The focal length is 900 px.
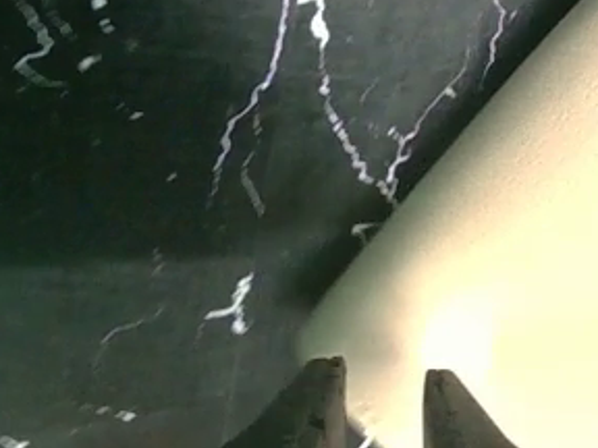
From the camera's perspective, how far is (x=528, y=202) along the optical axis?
14.4cm

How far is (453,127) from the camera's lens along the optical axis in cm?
15.6

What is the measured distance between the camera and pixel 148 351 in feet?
0.57

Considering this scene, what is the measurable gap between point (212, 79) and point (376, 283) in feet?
0.16

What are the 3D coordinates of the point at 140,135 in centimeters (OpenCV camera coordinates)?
(-2.3, -1.3, 14.0)

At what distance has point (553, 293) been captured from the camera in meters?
0.15

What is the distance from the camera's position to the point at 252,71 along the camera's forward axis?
0.450ft

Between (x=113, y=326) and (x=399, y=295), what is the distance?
53 millimetres

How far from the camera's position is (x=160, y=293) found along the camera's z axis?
165 millimetres

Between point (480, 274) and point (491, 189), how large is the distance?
1.5cm

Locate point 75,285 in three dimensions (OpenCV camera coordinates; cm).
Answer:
(-3.8, 1.1, 15.8)

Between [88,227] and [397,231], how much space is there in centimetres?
5.3

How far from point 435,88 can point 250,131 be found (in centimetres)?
3.1

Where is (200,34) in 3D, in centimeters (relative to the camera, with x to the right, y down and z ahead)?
(-1.3, -2.7, 13.1)

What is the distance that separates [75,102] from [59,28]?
0.01 meters

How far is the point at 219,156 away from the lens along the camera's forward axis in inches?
5.78

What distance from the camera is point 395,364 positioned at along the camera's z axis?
0.524ft

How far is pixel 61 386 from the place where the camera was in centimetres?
17.5
